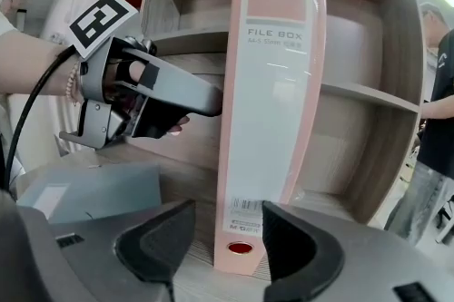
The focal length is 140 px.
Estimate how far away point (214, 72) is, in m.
0.325
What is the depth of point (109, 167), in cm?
26.4
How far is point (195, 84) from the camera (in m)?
0.110
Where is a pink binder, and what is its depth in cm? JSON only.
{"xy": [270, 104], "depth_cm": 7.4}
